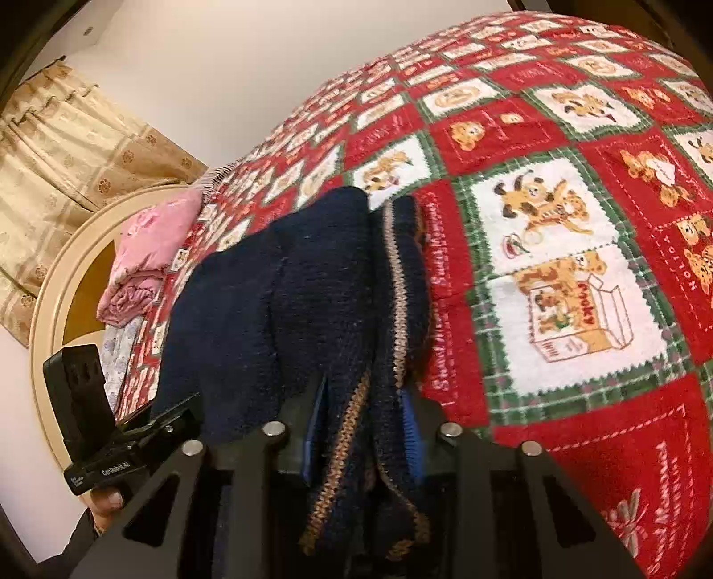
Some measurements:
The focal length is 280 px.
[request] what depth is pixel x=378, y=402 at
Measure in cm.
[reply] 9.6 cm
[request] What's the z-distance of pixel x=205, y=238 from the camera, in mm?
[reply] 603 mm
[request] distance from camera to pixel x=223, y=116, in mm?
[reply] 1291 mm
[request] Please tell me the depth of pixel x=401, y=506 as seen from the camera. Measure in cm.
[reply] 7.7 cm
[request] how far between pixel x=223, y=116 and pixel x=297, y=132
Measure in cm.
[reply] 130.0 cm
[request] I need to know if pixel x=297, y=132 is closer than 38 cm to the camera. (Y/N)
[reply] N
